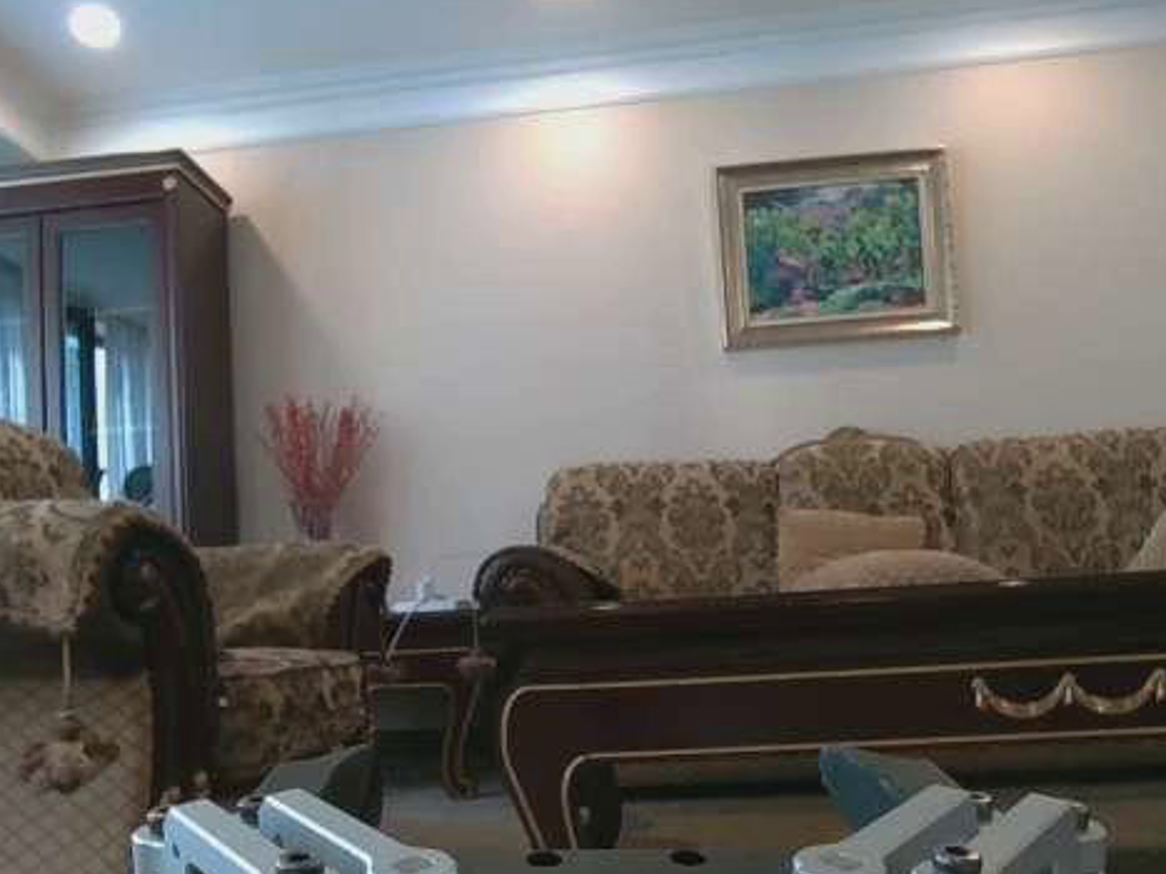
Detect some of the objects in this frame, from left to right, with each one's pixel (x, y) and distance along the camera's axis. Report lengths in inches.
1. glass vase: [313, 520], 134.9 in
2. wooden side table: [430, 645], 105.4 in
3. beige cushion: [807, 540], 118.6 in
4. framed landscape painting: [837, 248], 136.2 in
5. beige cushion: [885, 568], 98.5 in

